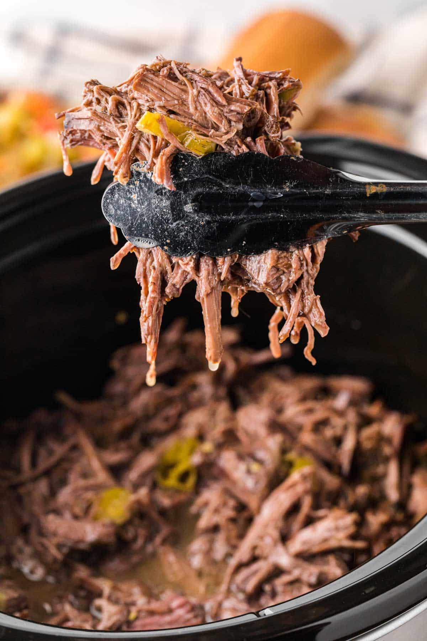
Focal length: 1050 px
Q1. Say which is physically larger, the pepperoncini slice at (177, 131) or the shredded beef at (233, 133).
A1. shredded beef

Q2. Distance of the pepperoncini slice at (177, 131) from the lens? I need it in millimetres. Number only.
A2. 441

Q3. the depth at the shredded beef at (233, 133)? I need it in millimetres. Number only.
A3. 438

